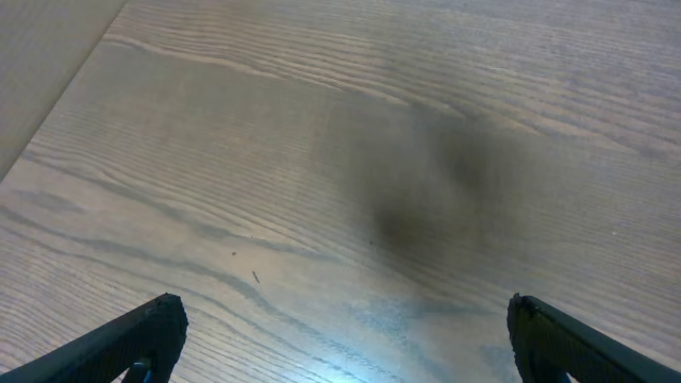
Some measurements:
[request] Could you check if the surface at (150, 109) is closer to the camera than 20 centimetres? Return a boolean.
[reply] False
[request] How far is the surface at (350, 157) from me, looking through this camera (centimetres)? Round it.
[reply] 36
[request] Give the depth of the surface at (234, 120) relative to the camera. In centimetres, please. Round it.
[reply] 40
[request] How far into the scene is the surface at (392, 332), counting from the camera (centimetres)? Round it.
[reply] 30
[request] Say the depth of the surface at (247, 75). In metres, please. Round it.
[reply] 0.42
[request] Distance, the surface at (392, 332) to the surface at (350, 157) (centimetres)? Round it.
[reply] 17
